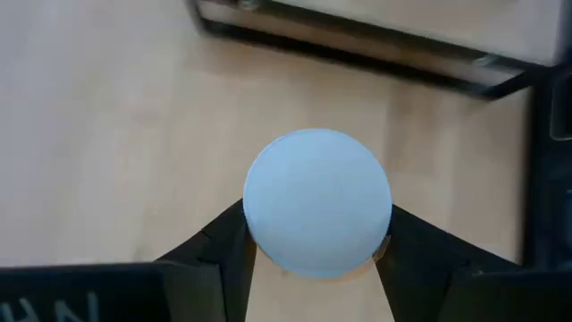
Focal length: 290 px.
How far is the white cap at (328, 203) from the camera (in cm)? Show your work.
Real size ≈ 4.5 cm
Opposite edges: (243, 203), (391, 203)
Apparent size = 391 − 243 = 148 px
Depth = focal length × real size ÷ apparent size = 290 × 4.5 ÷ 148 = 8.8 cm
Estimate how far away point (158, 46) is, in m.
0.189
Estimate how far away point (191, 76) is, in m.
0.188
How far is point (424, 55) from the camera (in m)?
0.169
